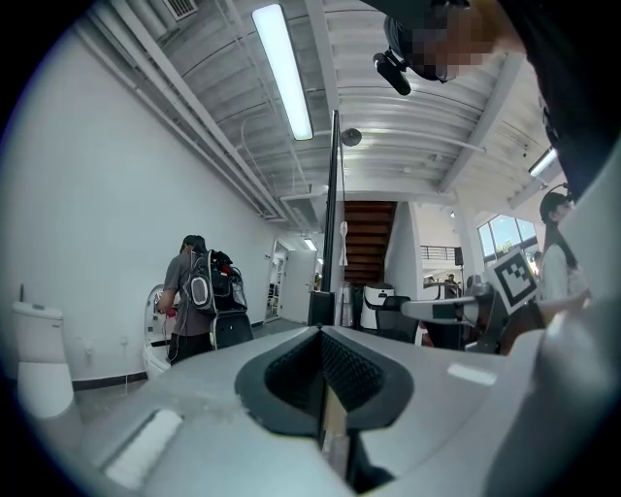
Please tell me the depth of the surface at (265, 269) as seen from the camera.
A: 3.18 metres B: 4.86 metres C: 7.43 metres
A
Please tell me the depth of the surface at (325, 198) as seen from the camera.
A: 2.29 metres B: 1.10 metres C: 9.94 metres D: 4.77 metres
A
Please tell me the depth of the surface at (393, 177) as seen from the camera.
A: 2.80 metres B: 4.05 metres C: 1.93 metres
C
